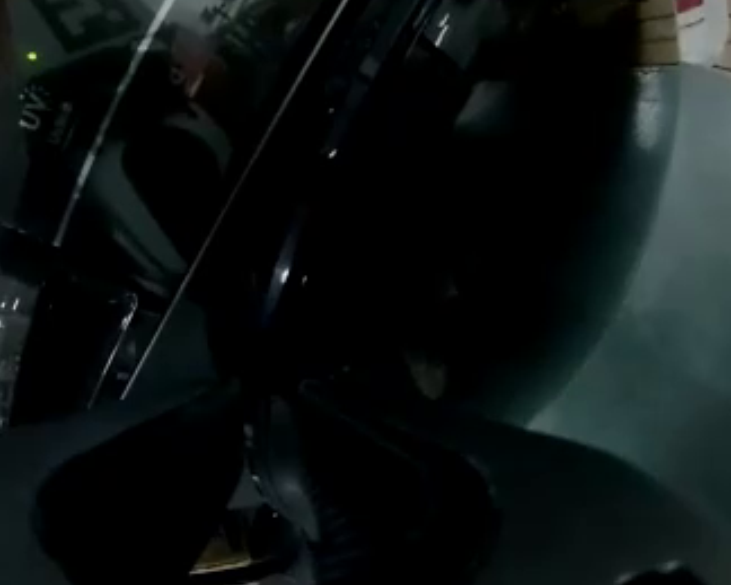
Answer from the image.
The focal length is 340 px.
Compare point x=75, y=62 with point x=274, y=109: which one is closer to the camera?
point x=75, y=62
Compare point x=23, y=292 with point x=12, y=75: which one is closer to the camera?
point x=12, y=75
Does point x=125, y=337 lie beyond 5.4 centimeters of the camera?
yes
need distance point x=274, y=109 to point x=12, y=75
approximately 7 centimeters
